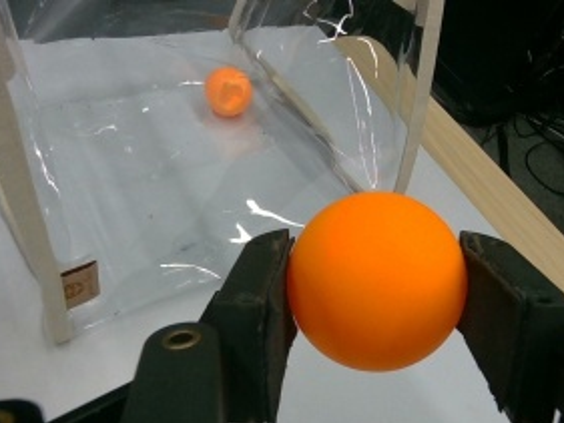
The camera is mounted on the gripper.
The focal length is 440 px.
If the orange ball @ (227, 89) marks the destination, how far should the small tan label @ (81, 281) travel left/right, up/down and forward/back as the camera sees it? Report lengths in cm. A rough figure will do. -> right 4 / up 15 / forward 15
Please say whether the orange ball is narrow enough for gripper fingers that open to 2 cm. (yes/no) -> no
